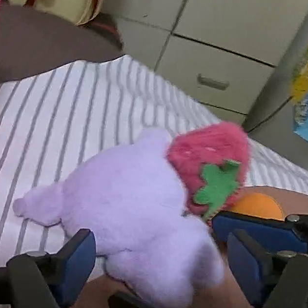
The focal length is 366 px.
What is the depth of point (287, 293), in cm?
7.8
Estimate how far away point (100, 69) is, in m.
0.358
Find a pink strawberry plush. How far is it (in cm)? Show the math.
Pixel: (211, 165)
Endpoints: (198, 128), (231, 205)
Size in pixels = √((231 − 198)² + (205 − 128)²) = 84 px
True size ≈ 5.6 cm
Distance from the camera = focal length × true size / size in pixels = 366 × 5.6 / 84 = 24.4 cm
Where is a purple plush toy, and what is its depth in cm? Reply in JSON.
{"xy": [134, 212], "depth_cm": 18.6}
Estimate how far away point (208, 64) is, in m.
1.026
